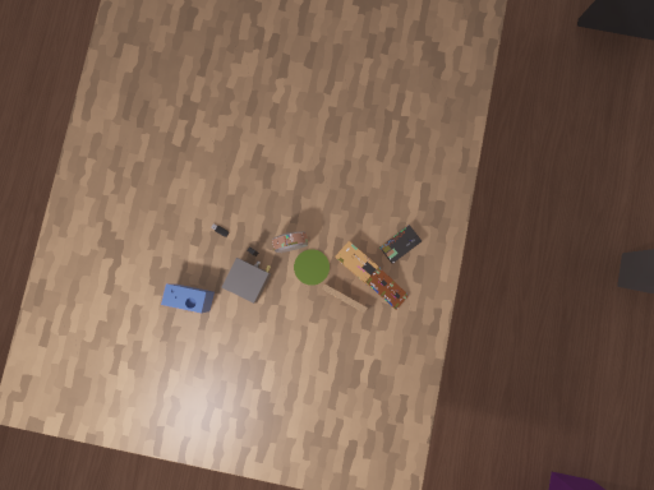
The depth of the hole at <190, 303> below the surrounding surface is 18 millimetres.
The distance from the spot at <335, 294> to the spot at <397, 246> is 193 millimetres.
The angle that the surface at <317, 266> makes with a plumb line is 90 degrees.
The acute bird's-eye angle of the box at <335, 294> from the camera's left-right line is 29 degrees.
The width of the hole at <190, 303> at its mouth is 25 millimetres.
